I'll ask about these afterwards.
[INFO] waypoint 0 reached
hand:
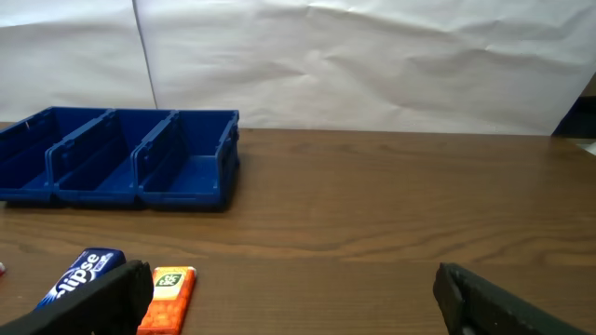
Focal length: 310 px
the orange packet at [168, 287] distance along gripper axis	0.108m
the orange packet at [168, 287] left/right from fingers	Left 0.114m
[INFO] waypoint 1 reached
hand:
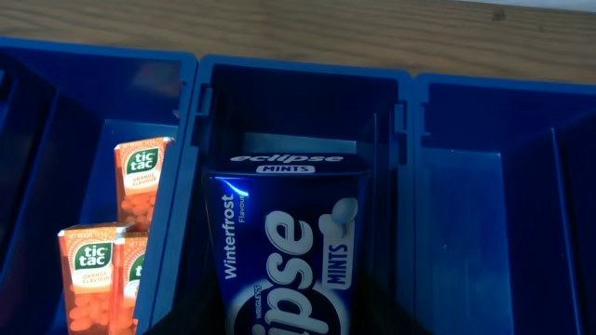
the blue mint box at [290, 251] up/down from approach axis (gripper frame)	Up 0.029m
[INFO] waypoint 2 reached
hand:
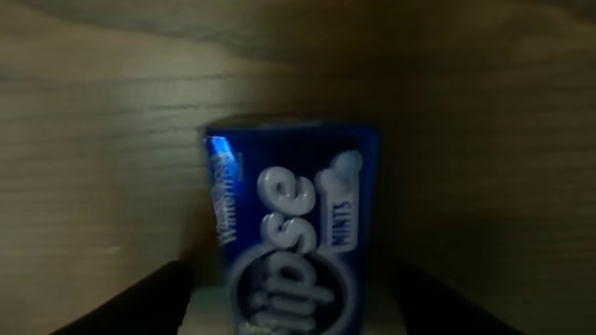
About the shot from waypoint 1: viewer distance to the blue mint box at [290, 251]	0.063m
